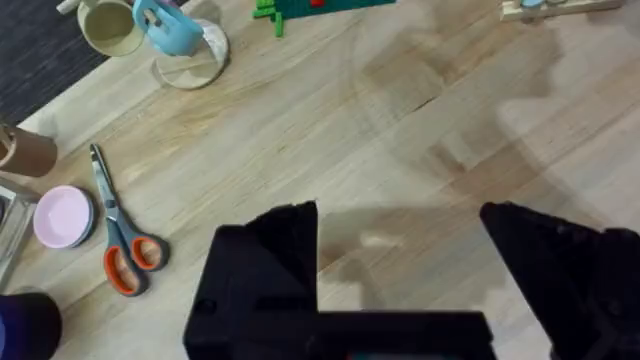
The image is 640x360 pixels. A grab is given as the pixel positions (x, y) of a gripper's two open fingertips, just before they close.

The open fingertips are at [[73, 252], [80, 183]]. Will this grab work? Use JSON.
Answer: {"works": true}

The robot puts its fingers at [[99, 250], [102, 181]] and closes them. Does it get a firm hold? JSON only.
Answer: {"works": false, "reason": "slips"}

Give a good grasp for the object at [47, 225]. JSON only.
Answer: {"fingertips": [[63, 252], [78, 183]]}

